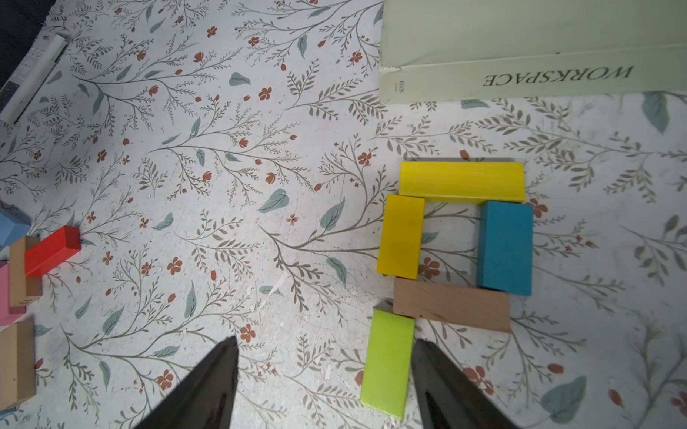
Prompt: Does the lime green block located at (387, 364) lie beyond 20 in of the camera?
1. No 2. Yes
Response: 1. No

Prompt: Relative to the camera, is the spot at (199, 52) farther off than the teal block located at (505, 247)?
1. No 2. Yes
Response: 2. Yes

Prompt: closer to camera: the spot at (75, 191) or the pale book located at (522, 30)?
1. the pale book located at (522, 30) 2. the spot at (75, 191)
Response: 1. the pale book located at (522, 30)

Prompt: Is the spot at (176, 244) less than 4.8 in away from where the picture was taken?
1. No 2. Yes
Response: 1. No

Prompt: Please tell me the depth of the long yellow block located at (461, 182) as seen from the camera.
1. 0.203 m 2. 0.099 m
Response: 1. 0.203 m

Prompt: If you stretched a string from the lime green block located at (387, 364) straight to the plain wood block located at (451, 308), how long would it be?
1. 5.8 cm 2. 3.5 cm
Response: 1. 5.8 cm

